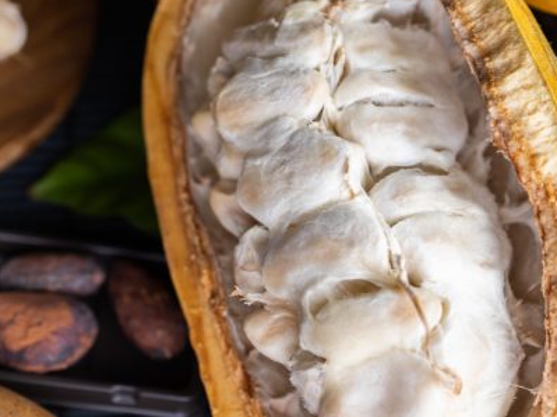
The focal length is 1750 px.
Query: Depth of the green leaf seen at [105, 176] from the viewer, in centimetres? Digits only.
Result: 33.4
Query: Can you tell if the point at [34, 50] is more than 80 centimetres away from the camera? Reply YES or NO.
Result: NO
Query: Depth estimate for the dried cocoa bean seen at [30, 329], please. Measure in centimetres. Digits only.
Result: 29.8
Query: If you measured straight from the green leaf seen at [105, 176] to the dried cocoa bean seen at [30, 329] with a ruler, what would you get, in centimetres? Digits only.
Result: 4.6
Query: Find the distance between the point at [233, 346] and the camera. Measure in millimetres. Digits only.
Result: 279
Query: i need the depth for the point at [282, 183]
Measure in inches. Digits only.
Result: 10.6
